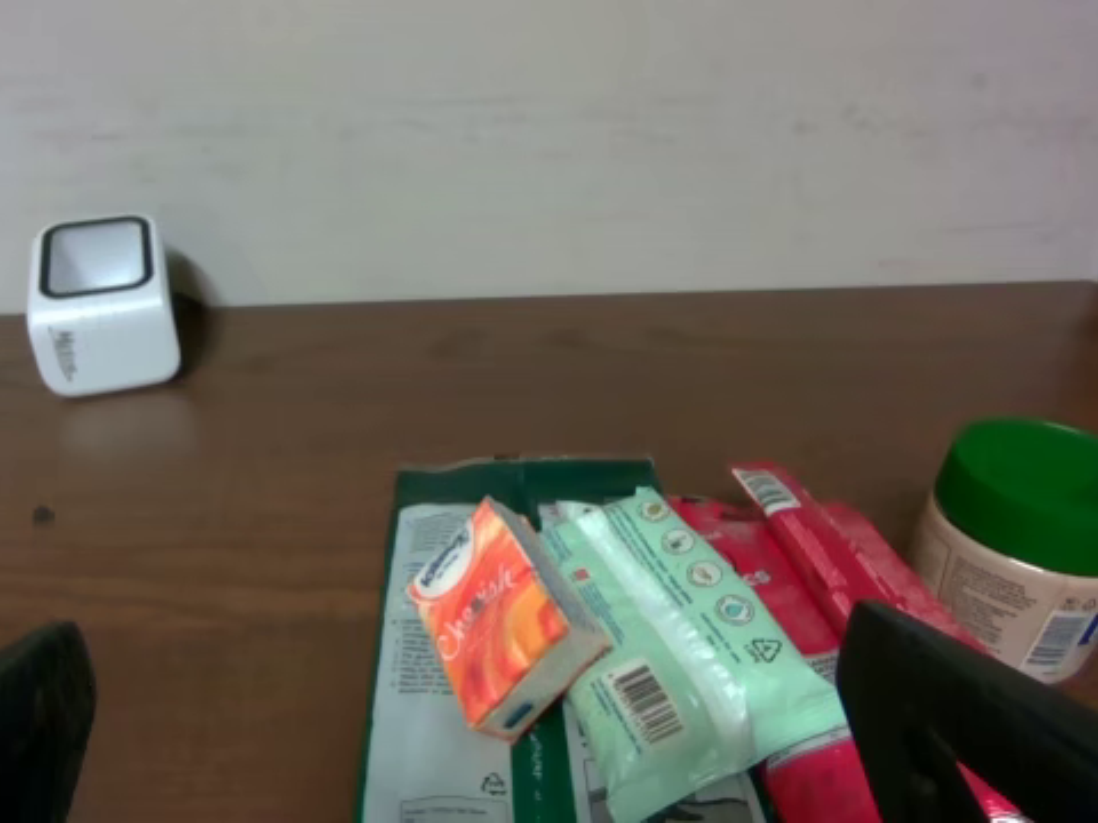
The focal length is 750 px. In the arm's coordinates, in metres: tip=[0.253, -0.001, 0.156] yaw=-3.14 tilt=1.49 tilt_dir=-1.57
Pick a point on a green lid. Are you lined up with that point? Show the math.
Green lid: pixel (1048, 494)
Going straight down, the gripper lands: below the image
Offset right in the image ≈ 0.202 m
Offset up in the image ≈ 0.143 m
Image right, in the arm's axes = (cos(yaw), sin(yaw)) = (cos(-3.14), sin(-3.14)) = (-1.000, -0.002)
Image up, in the arm's axes = (-sin(yaw), cos(yaw)) = (0.002, -1.000)
Move = offset right * image right + offset up * image up = 0.202 * (-1.000, -0.002) + 0.143 * (0.002, -1.000) = (-0.202, -0.143) m
Goal = tip + move = (0.253, -0.001) + (-0.202, -0.143) = (0.051, -0.144) m
Distance to move = sqrt((-0.202)^2 + (-0.143)^2) = 0.247 m
Lined up (within 0.02 m)? 0.247 >= 0.02, so no
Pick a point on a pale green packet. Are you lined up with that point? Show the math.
Pale green packet: pixel (703, 696)
Going straight down, the gripper lands: below the image
Offset right in the image ≈ 0.076 m
Offset up in the image ≈ 0.099 m
Image right, in the arm's axes = (cos(yaw), sin(yaw)) = (cos(-3.14), sin(-3.14)) = (-1.000, -0.002)
Image up, in the arm's axes = (-sin(yaw), cos(yaw)) = (0.002, -1.000)
Move = offset right * image right + offset up * image up = 0.076 * (-1.000, -0.002) + 0.099 * (0.002, -1.000) = (-0.076, -0.099) m
Goal = tip + move = (0.253, -0.001) + (-0.076, -0.099) = (0.177, -0.100) m
Distance to move = sqrt((-0.076)^2 + (-0.099)^2) = 0.125 m
Lined up (within 0.02 m)? 0.125 >= 0.02, so no
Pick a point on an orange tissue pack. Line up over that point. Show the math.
Orange tissue pack: pixel (515, 632)
Going straight down, the gripper lands: below the image
Offset right in the image ≈ 0.017 m
Offset up in the image ≈ 0.114 m
Image right, in the arm's axes = (cos(yaw), sin(yaw)) = (cos(-3.14), sin(-3.14)) = (-1.000, -0.002)
Image up, in the arm's axes = (-sin(yaw), cos(yaw)) = (0.002, -1.000)
Move = offset right * image right + offset up * image up = 0.017 * (-1.000, -0.002) + 0.114 * (0.002, -1.000) = (-0.017, -0.114) m
Goal = tip + move = (0.253, -0.001) + (-0.017, -0.114) = (0.236, -0.115) m
Distance to move = sqrt((-0.017)^2 + (-0.114)^2) = 0.115 m
Lined up to begin with (within 0.02 m)? 0.115 >= 0.02, so no
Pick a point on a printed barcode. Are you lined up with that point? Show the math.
Printed barcode: pixel (637, 686)
Going straight down, the gripper lands: below the image
Offset right in the image ≈ 0.056 m
Offset up in the image ≈ 0.104 m
Image right, in the arm's axes = (cos(yaw), sin(yaw)) = (cos(-3.14), sin(-3.14)) = (-1.000, -0.002)
Image up, in the arm's axes = (-sin(yaw), cos(yaw)) = (0.002, -1.000)
Move = offset right * image right + offset up * image up = 0.056 * (-1.000, -0.002) + 0.104 * (0.002, -1.000) = (-0.056, -0.104) m
Goal = tip + move = (0.253, -0.001) + (-0.056, -0.104) = (0.197, -0.105) m
Distance to move = sqrt((-0.056)^2 + (-0.104)^2) = 0.118 m
Lined up (within 0.02 m)? 0.118 >= 0.02, so no
